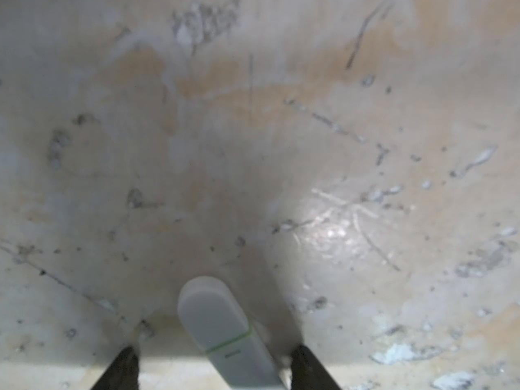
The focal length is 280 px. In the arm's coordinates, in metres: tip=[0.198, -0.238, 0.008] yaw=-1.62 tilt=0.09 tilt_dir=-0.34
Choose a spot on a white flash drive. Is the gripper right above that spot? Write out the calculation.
White flash drive: pixel (227, 340)
Spot straight below the gripper: (223, 358)
Gap right in the picture: about 0.001 m
Gap up in the picture: about 0.015 m
Picture right, in the arm's axes = (cos(yaw), sin(yaw)) = (cos(-1.62), sin(-1.62)) = (-0.049, -0.999)
Picture up, in the arm's axes = (-sin(yaw), cos(yaw)) = (0.999, -0.049)
Move = gap right * picture right + gap up * picture up = 0.001 * (-0.049, -0.999) + 0.015 * (0.999, -0.049) = (0.015, -0.002) m
Goal = tip + move = (0.198, -0.238) + (0.015, -0.002) = (0.213, -0.240) m
Length of the move = sqrt(0.015^2 + (-0.002)^2) = 0.015 m
Lined up (within 0.02 m)? 0.015 < 0.02, so yes
